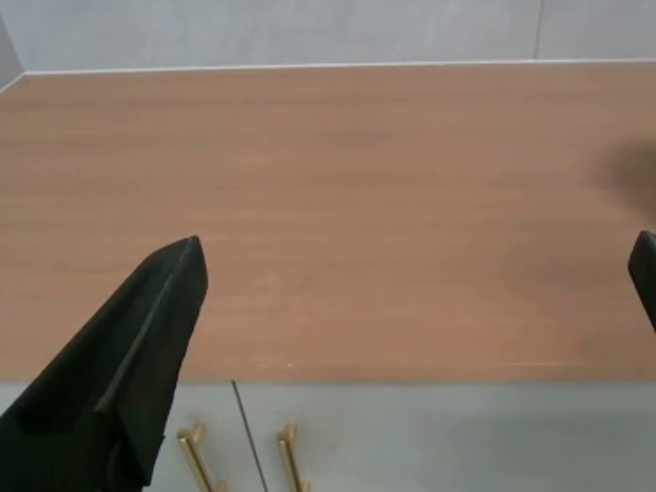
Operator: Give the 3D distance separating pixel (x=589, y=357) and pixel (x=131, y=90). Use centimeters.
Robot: 73.1 centimeters
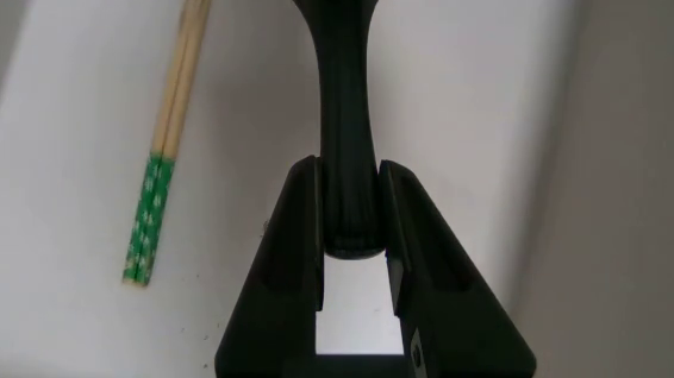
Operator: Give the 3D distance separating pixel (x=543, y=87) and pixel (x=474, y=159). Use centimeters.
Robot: 6.6 centimeters
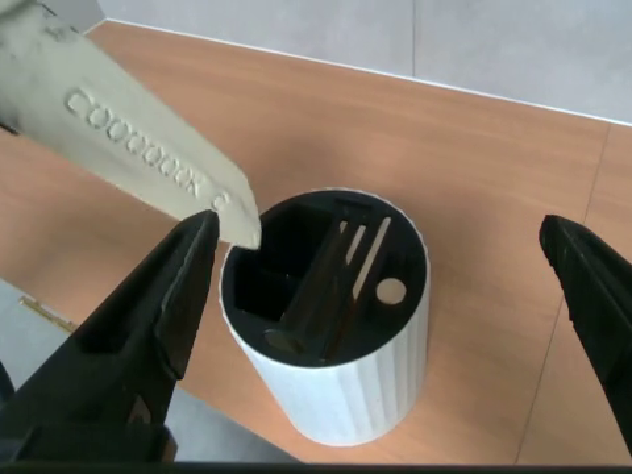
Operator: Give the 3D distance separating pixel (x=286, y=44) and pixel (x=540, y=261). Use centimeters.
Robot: 61.5 centimeters
